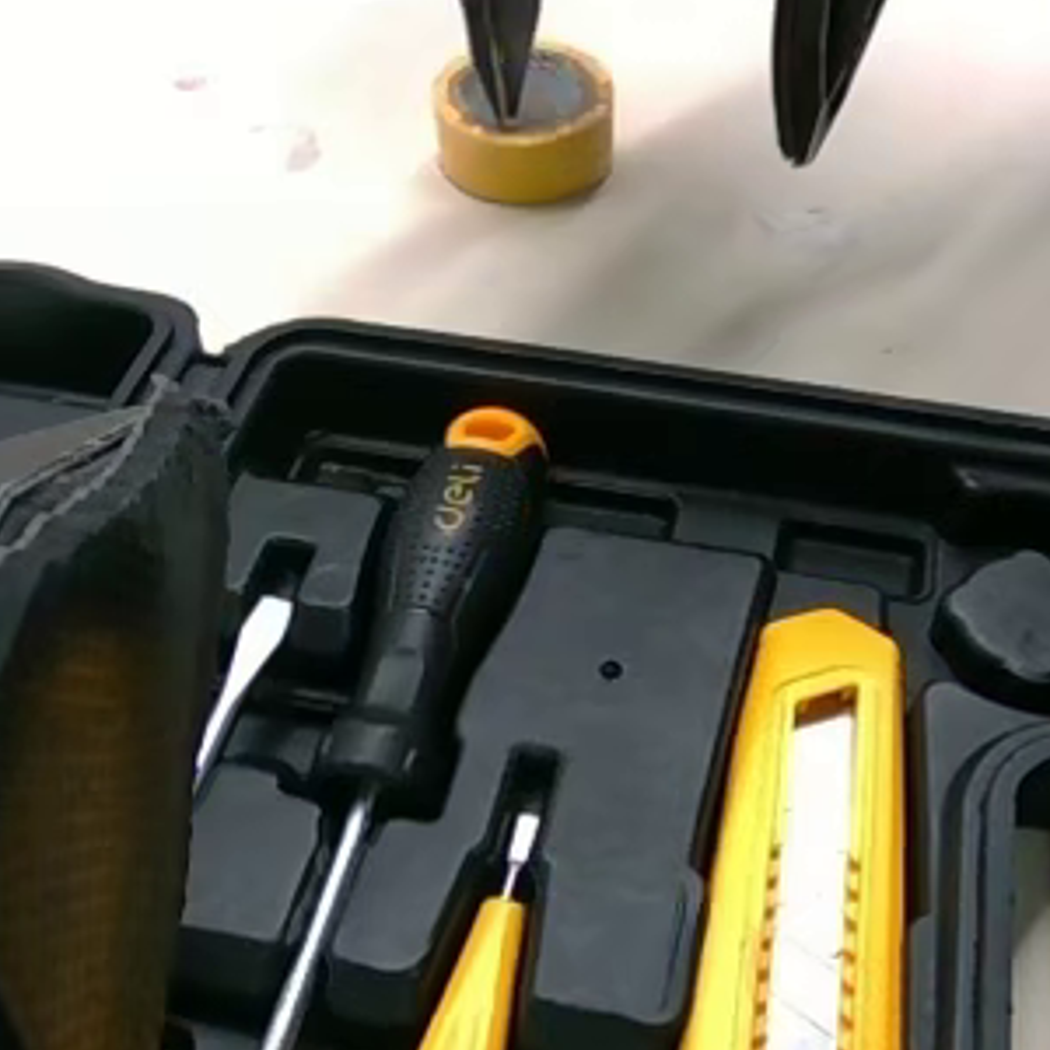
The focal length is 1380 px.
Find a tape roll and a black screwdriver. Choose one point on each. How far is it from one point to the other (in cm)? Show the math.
Tape roll: pixel (554, 155), depth ≈ 33.0 cm
Black screwdriver: pixel (467, 523), depth ≈ 23.5 cm
Offset across the image ≈ 9.1 cm
Depth offset = 33.0 - 23.5 = 9.5 cm
Distance = √(offset across the image² + depth offset²) = √(9.1² + 9.5²) = 13.2 cm
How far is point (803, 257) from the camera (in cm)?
33.0
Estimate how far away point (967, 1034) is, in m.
0.18
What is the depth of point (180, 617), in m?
0.09
